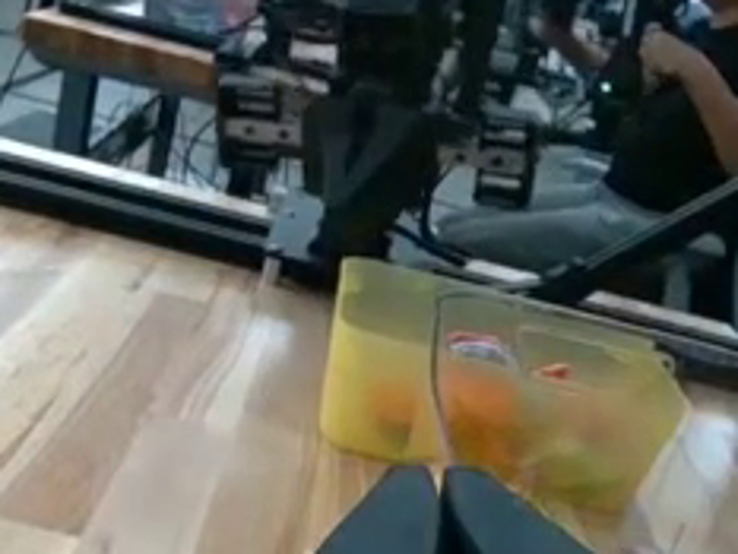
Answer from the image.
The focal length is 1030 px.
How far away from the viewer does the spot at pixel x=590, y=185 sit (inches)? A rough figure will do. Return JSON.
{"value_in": 91}
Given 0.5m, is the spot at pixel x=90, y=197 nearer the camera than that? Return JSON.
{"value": false}
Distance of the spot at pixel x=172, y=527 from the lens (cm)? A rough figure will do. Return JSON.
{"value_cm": 42}
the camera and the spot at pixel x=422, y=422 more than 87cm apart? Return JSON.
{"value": false}
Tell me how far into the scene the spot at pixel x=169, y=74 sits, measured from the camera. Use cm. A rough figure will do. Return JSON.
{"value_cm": 180}
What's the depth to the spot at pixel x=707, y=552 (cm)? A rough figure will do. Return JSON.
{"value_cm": 52}
